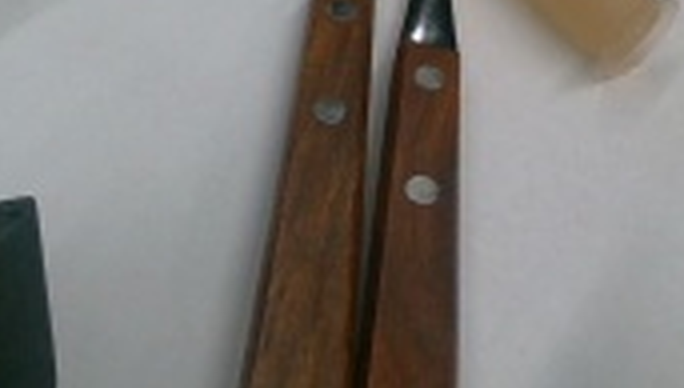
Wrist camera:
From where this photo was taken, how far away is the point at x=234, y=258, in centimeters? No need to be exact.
Its depth is about 15cm.
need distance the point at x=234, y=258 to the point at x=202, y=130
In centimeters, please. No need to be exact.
~3cm
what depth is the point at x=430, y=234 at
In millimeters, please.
Its depth is about 145mm.
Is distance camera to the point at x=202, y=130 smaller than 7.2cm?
no
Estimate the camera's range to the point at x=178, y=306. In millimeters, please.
The depth is 144mm.
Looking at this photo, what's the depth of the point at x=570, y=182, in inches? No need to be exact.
Estimated at 7in.
